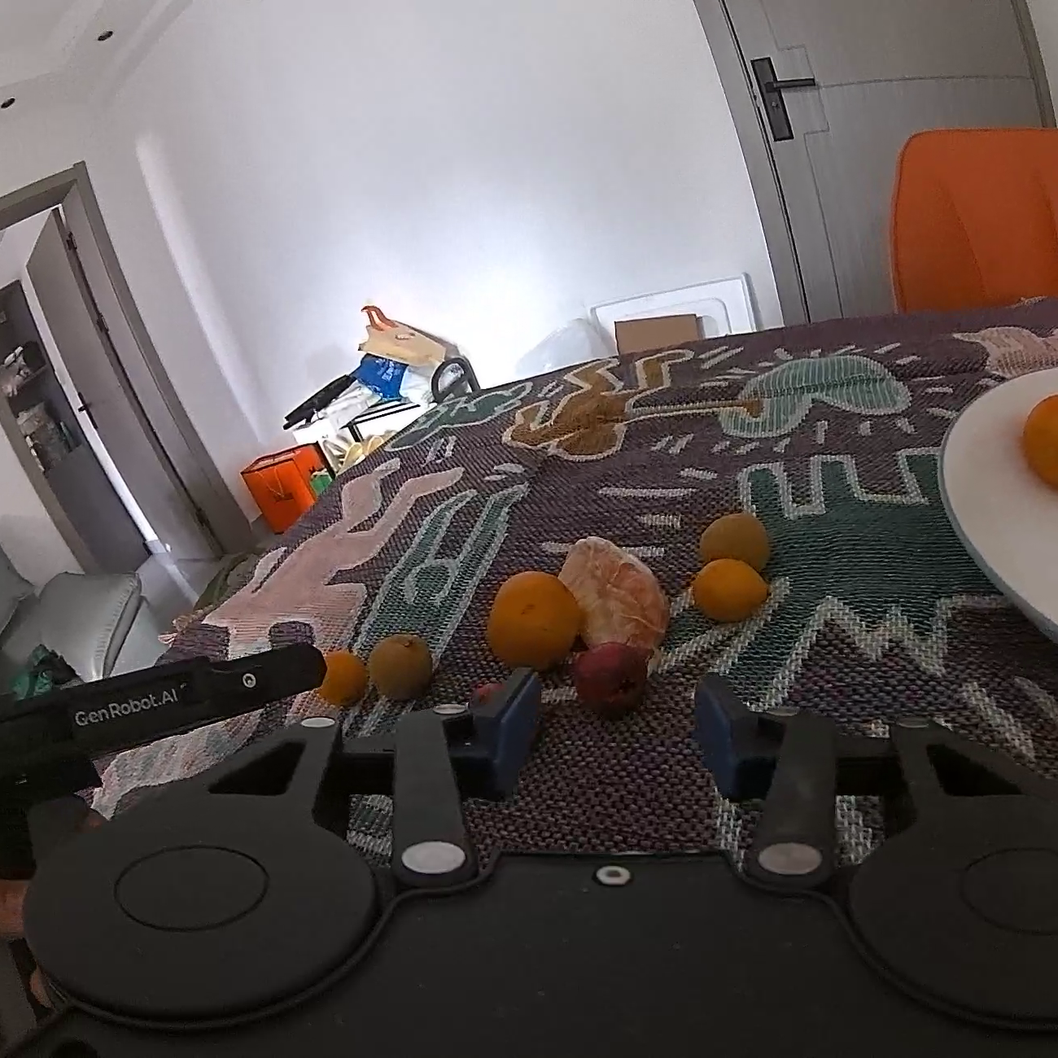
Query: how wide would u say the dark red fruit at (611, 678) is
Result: 2.5 cm.
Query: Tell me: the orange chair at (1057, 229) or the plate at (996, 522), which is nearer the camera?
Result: The plate.
